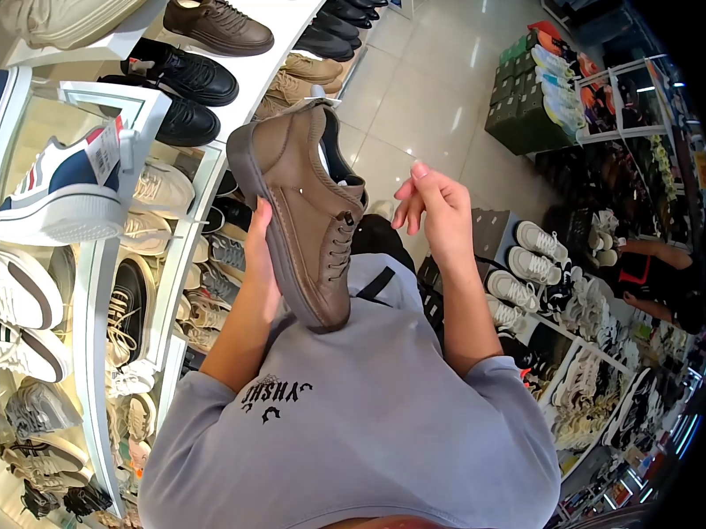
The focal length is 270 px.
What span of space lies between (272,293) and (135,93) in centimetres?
31.3

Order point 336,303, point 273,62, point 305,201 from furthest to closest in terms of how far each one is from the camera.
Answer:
point 273,62 > point 336,303 > point 305,201

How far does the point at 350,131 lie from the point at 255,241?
1.29 meters

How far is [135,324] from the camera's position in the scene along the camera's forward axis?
46.1 cm

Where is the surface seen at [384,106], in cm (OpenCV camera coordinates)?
(20.6, -88.7, 133.6)

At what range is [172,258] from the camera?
20.07 inches

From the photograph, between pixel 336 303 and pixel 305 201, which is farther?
pixel 336 303

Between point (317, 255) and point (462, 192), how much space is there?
168mm

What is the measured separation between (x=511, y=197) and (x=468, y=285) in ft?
5.39

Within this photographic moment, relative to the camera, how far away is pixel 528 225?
0.91 m

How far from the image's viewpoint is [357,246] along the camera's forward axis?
0.91 meters

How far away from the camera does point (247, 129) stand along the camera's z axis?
237 millimetres

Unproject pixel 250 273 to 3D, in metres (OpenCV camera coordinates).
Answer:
(-0.119, 0.011, 0.301)

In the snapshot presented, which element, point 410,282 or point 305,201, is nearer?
point 305,201

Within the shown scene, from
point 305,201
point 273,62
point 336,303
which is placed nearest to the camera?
point 305,201

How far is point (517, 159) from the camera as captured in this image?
150.7cm

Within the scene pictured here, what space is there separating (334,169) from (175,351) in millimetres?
822

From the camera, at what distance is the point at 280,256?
29.7cm

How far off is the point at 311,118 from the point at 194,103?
13.94 inches

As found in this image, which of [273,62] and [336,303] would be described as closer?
[336,303]

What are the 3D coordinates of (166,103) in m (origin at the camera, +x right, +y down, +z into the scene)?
(-0.209, -0.196, 0.220)

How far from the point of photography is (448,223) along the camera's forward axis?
252 mm

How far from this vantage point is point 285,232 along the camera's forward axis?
0.29m
